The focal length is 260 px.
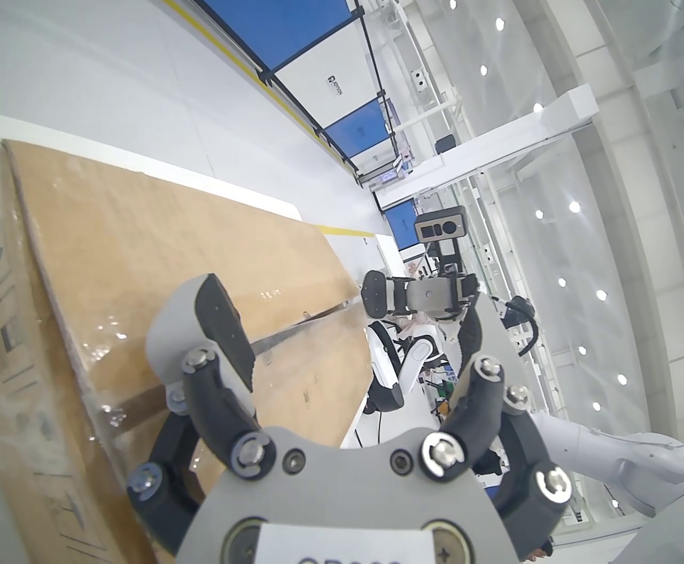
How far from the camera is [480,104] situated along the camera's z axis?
6.573 metres

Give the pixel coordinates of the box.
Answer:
[313, 370]

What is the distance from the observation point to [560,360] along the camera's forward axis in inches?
277.07

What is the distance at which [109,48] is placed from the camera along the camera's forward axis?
0.983 m

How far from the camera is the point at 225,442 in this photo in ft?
0.204

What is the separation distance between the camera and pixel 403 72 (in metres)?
6.498

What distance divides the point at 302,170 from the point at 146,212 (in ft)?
9.735

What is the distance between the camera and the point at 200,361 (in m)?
0.071

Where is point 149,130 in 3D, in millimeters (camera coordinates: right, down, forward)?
(-888, -677, 1076)

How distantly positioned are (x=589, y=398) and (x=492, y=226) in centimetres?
554.0

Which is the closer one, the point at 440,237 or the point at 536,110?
the point at 440,237

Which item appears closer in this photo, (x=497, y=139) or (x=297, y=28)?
(x=297, y=28)

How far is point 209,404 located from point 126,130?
1.413 meters

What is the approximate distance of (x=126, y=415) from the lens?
9.2 cm

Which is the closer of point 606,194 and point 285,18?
point 285,18

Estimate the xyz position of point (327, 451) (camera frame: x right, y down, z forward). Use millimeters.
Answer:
(-5, 41, 60)

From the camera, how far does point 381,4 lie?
5592 mm

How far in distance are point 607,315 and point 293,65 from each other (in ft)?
26.982
